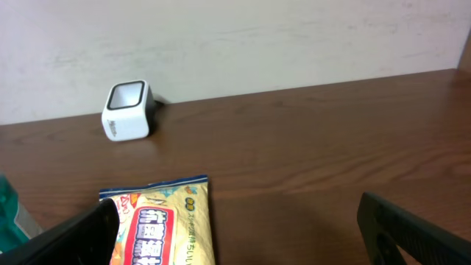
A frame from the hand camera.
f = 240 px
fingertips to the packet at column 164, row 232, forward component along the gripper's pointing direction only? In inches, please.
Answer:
3.9
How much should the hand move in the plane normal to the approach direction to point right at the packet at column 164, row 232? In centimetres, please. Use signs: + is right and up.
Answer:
-6.8, -11.7
